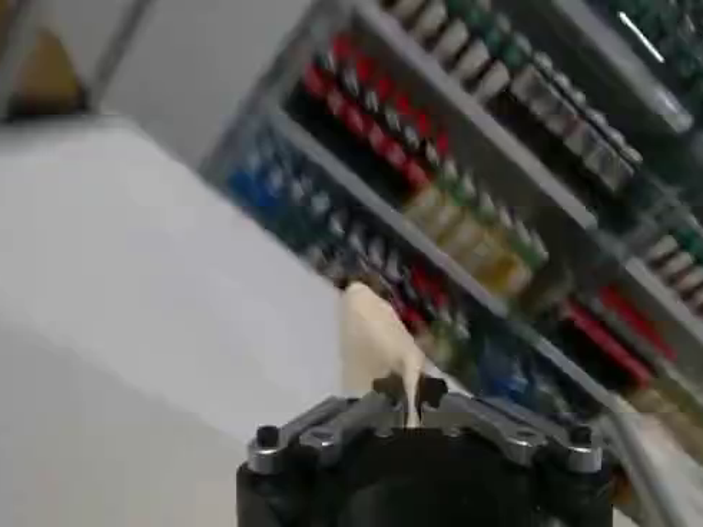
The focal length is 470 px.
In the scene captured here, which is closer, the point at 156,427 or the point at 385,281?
the point at 156,427

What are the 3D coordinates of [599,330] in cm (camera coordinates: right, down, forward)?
(76.9, 20.6, 141.3)

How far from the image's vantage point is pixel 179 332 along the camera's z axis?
37.5 centimetres

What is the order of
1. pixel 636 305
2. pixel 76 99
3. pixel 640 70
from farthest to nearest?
pixel 76 99 > pixel 636 305 > pixel 640 70

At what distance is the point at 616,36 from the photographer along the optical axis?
1.15m

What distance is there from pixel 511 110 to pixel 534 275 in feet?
1.58

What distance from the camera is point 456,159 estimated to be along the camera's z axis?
141.1cm

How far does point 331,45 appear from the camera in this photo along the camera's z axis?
1.24 meters

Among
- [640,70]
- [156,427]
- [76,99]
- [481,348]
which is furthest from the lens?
[76,99]

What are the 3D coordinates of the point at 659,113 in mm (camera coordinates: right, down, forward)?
(840, -408, 1235)

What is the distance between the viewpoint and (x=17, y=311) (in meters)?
0.30

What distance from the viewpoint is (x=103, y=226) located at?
1.331 ft

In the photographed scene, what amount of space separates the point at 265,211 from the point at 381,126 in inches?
15.74

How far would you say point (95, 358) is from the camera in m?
0.31

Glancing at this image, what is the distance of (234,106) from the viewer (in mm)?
1902

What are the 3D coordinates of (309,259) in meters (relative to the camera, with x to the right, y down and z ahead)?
(-0.119, -0.010, 1.398)

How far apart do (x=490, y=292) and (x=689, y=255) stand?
1.965 feet

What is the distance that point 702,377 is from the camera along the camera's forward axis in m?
1.78

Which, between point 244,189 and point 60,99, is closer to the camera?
point 244,189

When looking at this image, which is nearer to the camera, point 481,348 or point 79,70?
point 481,348

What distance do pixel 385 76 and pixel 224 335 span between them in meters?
1.14

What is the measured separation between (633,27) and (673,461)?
1137 millimetres

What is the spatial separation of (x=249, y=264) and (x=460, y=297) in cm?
118.4
